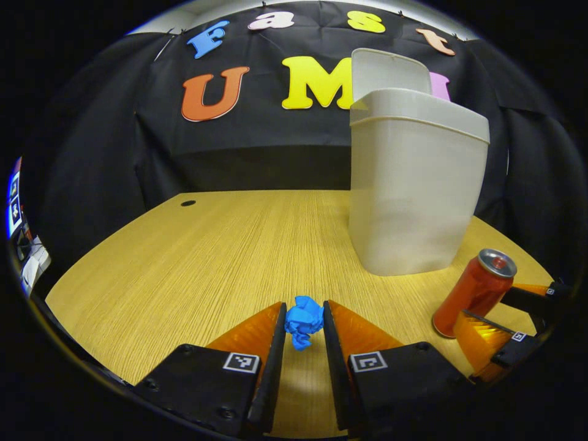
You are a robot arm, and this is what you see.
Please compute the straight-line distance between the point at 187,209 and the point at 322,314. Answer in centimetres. 55 centimetres
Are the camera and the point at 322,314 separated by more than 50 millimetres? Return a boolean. true
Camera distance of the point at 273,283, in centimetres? 26 centimetres
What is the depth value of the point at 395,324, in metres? 0.17 metres
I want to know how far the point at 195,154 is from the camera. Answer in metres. 0.64 metres
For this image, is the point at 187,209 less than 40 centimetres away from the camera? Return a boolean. false
